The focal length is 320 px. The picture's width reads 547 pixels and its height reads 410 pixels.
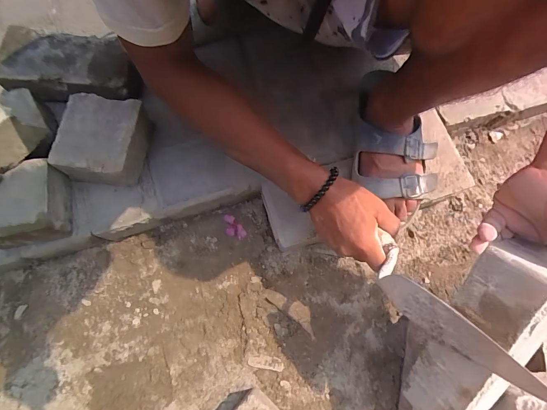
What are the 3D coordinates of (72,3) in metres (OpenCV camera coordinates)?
(-0.380, -0.382, 0.612)

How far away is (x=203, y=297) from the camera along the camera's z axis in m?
0.52

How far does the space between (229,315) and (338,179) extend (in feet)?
0.93

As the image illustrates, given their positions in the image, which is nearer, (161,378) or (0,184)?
(0,184)

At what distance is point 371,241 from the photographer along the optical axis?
1.190 ft

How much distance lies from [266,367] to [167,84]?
0.41 meters

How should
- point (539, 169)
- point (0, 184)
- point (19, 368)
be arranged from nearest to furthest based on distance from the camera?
point (539, 169) → point (0, 184) → point (19, 368)

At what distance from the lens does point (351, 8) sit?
0.36 m

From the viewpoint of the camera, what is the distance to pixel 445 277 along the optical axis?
0.53m

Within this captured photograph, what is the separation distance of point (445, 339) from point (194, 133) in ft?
1.44

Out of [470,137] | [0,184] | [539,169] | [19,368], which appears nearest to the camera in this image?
[539,169]

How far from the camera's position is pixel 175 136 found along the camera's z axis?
517 millimetres

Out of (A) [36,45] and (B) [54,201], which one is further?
(A) [36,45]

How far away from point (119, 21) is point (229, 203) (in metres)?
0.30

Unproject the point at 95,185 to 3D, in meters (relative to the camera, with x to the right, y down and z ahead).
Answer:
(-0.267, -0.029, 0.486)

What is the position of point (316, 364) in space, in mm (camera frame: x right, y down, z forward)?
(64, 240, 486)

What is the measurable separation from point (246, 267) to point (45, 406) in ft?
1.16

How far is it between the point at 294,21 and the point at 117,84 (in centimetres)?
27.9

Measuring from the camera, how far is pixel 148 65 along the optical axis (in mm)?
365

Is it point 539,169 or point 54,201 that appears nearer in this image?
point 539,169

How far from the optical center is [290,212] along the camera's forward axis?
0.49 m

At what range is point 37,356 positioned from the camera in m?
0.48

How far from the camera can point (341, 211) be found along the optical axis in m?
0.37
